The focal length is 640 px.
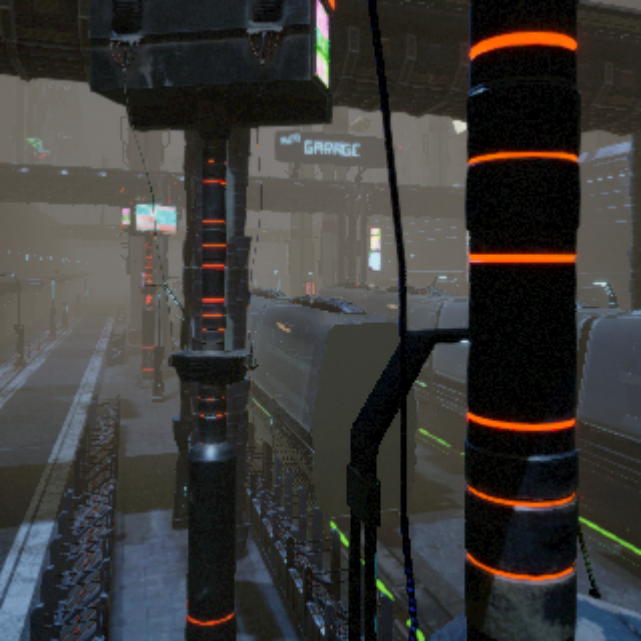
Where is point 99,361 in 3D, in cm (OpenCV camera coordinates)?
(-1409, 243, 4240)

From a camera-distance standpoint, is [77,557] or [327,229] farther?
[327,229]

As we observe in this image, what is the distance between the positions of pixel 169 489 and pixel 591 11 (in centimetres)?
1621

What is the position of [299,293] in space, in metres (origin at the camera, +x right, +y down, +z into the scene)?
(-1.96, -3.02, 65.50)

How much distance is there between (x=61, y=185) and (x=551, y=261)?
4222cm

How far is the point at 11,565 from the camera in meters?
13.8

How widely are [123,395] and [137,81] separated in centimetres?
2587

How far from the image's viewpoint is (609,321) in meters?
16.2

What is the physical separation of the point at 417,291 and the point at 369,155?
57.4 feet

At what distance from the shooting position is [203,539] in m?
7.58

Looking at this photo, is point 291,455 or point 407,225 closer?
point 291,455

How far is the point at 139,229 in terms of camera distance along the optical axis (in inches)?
1268

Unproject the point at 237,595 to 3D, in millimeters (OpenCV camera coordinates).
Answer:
(-1484, 5007, 12405)

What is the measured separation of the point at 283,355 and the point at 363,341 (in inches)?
171

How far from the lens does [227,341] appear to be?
44.1 ft

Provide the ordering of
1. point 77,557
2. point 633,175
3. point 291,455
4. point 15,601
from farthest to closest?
point 633,175, point 291,455, point 77,557, point 15,601

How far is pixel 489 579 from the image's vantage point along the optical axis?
156 centimetres

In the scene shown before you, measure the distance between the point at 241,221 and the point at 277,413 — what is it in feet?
25.4

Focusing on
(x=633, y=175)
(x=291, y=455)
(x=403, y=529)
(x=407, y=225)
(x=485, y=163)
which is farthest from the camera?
(x=407, y=225)

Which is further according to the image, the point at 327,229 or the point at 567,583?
the point at 327,229

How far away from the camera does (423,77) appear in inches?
553

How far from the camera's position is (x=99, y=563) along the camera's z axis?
39.7 feet

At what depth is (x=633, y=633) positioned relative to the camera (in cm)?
180
